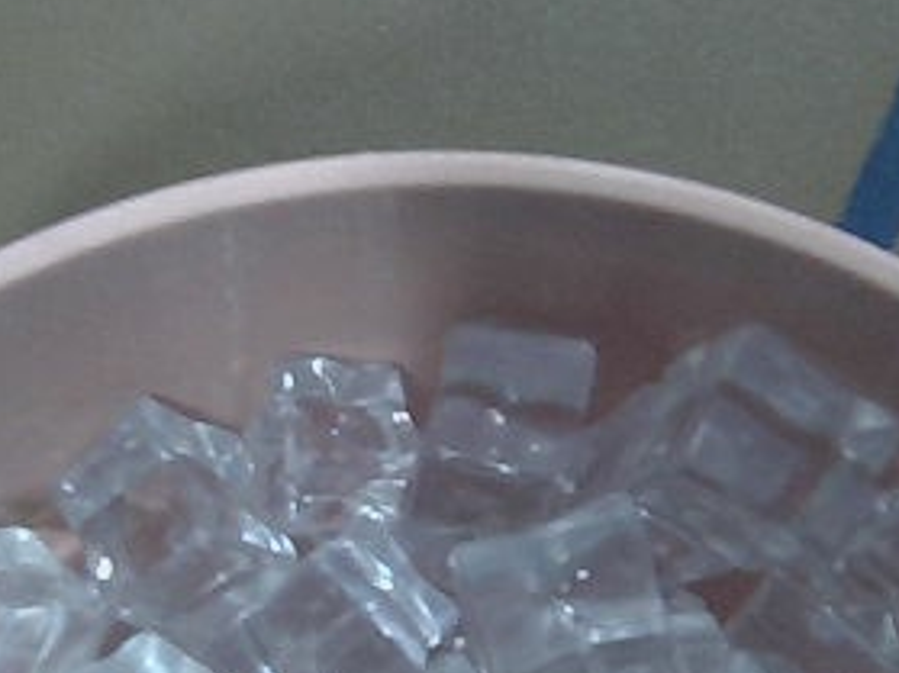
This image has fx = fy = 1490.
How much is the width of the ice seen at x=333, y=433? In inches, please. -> ~0.9 inches
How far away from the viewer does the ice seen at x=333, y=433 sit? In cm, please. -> ~20.0 centimetres
